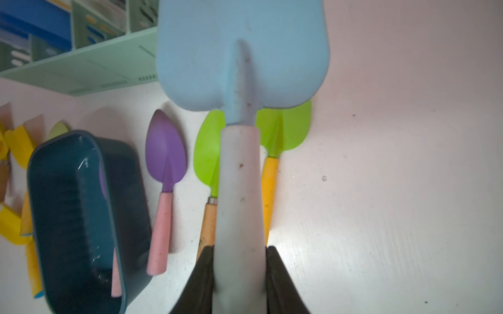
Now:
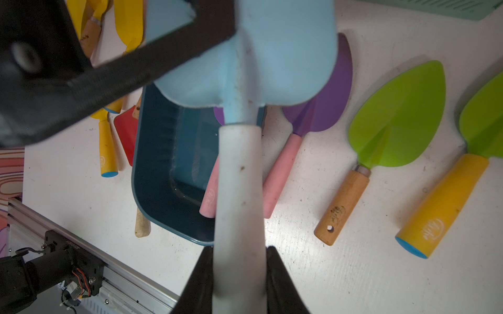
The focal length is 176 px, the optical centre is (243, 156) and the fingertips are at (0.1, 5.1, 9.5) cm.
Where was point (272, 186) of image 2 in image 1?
[154, 245]
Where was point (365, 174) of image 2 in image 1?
[212, 203]
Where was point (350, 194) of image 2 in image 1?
[206, 225]
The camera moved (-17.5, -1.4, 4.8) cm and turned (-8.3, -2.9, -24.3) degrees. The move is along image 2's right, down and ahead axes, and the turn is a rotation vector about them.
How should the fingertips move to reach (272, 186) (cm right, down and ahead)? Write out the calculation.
Match in image 1: (154, 245)
Lens distortion: small
Corrected for the turn = (154, 245) rotated by (8.3, 2.9, 24.3) degrees = (147, 175)
Parallax in x = 147 - 272 = -125 px
Pixels from centre = 147 - 243 = -96 px
Depth = (focal length · move right - pixels from centre · move ahead) / parallax = (176 · (-17.5) - (-96) · 4.8) / (-125) = (-3080 - (-460.8)) / (-125) = -2619.2 / (-125) = 21.0 cm
Right of the camera ≈ 3.5 cm
Down from the camera ≈ 3.3 cm
Offset = (right, down, depth) - fingertips = (3.5, 3.3, 21.0) - (0.1, 5.1, 9.5) = (3.4, -1.8, 11.5) cm
Between the fingers? no
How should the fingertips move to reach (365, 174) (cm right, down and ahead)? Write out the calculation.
Match in image 1: (212, 203)
Lens distortion: small
Corrected for the turn = (212, 203) rotated by (8.3, 2.9, 24.3) degrees = (211, 163)
Parallax in x = 211 - 365 = -154 px
Pixels from centre = 211 - 243 = -32 px
Depth = (focal length · move right - pixels from centre · move ahead) / parallax = (176 · (-17.5) - (-32) · 4.8) / (-154) = (-3080 - (-153.6)) / (-154) = -2926.4 / (-154) = 19.0 cm
Right of the camera = (x - centre x) · depth / focal length = (365 - 243) · 19.0 / 176 = 13.2 cm
Down from the camera = (y - centre y) · depth / focal length = (174 - 156) · 19.0 / 176 = 1.9 cm
Offset = (right, down, depth) - fingertips = (13.2, 1.9, 19.0) - (0.1, 5.1, 9.5) = (13.1, -3.2, 9.5) cm
Between the fingers? no
